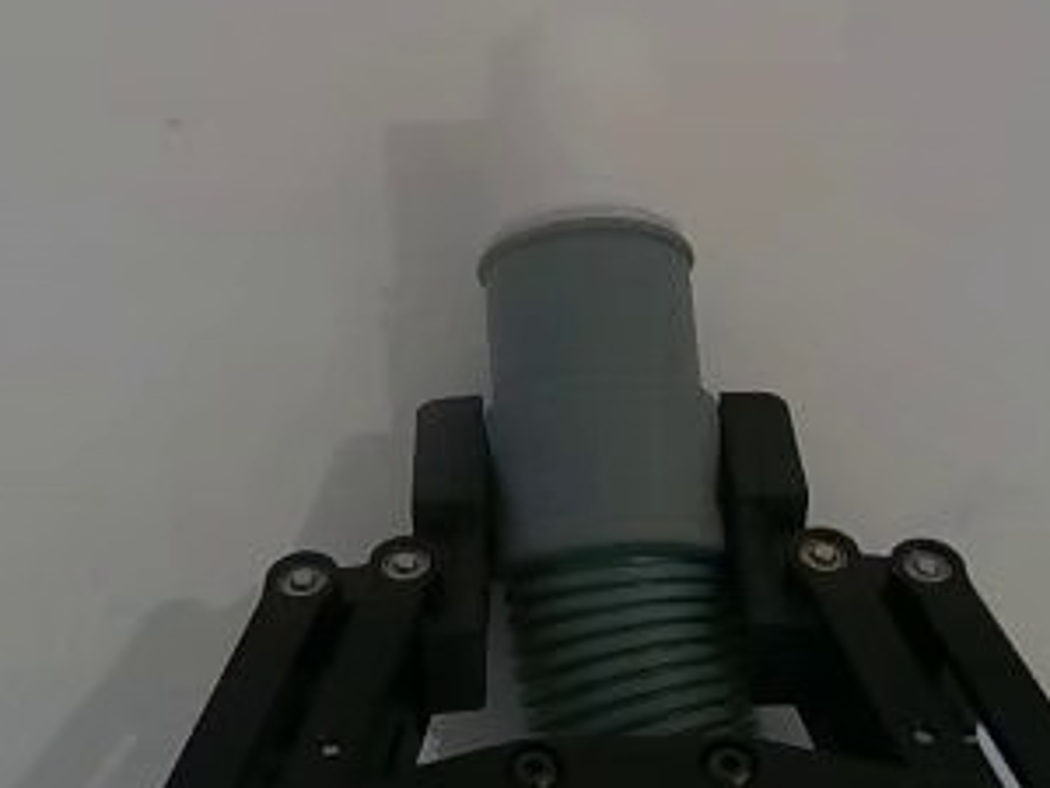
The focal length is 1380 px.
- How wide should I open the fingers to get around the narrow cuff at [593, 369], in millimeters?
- about 24 millimeters
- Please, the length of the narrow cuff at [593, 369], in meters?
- about 0.039 meters
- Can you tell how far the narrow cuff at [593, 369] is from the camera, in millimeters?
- about 153 millimeters
